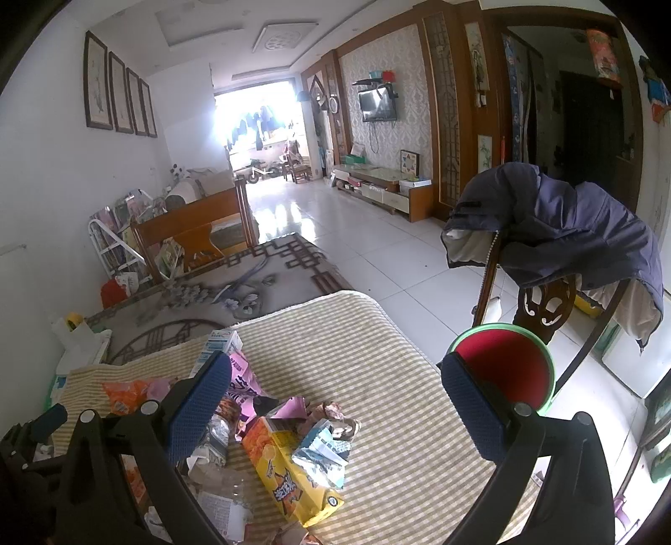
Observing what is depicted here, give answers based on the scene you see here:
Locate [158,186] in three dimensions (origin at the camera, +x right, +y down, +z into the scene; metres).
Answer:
(-1.846, -0.994, 2.070)

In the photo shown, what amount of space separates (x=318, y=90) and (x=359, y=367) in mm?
4943

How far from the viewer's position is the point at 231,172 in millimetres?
3204

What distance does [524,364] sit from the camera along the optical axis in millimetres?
439

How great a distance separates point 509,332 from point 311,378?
16.90 inches

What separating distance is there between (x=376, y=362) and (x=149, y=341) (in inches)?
19.85

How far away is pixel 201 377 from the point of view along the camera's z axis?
0.269 ft

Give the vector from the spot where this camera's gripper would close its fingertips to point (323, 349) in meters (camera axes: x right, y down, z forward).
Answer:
(-0.022, 0.071, 0.280)

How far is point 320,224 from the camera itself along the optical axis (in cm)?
287.1

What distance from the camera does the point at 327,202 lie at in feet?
11.413

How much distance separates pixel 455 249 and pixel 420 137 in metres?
2.264

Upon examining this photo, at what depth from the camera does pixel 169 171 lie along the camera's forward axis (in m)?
2.686

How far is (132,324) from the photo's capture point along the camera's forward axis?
0.530 meters

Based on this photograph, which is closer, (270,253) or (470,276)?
(270,253)

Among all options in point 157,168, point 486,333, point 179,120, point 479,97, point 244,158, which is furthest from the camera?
point 244,158

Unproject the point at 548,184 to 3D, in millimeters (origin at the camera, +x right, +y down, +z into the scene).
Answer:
(454, -211, 382)

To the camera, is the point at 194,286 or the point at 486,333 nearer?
the point at 486,333

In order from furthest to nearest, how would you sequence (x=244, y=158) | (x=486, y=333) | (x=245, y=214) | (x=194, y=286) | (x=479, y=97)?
(x=244, y=158) → (x=479, y=97) → (x=245, y=214) → (x=194, y=286) → (x=486, y=333)

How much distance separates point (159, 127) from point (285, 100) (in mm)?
2910

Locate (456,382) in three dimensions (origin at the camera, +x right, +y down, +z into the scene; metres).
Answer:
(0.047, 0.039, 0.089)

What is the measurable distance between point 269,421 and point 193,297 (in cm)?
46.3

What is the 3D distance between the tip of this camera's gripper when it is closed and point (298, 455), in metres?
0.144

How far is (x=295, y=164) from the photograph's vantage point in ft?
15.890

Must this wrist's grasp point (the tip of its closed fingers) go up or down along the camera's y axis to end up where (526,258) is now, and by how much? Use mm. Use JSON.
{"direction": "up", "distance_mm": 93}

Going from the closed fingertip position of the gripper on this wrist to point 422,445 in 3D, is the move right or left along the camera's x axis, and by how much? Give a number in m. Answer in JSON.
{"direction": "right", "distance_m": 0.102}

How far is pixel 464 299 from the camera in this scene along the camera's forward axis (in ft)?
4.992

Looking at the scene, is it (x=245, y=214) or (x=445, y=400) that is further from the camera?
(x=245, y=214)
